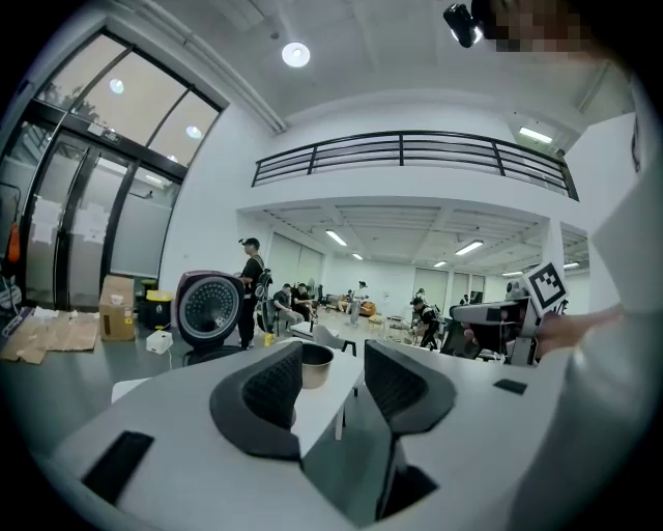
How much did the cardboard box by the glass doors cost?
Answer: I can't tell the cost of the box from the photo.
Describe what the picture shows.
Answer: A fisheye view past two black gripper fingers shows a white-walled, two-level workspace with tables, equipment and people in the background.
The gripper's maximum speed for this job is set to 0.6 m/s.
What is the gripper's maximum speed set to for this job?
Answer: 0.6 m/s
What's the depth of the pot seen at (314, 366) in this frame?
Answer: 0.59 m
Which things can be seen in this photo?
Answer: There are white tables, two black gripper fingers, a round pot, a cardboard box, a large round fan-like device, a balcony railing, glass doors and several people.
